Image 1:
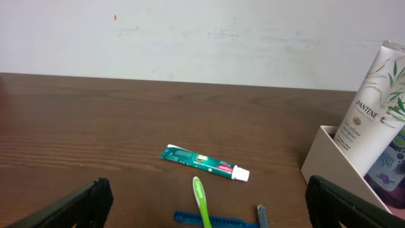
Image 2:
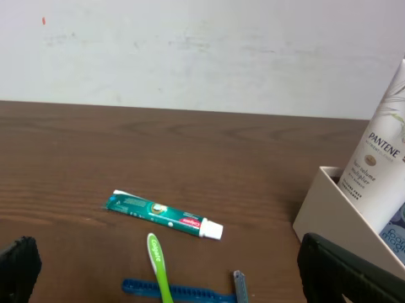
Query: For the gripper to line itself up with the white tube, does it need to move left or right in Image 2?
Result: right
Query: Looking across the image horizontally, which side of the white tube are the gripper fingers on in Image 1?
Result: left
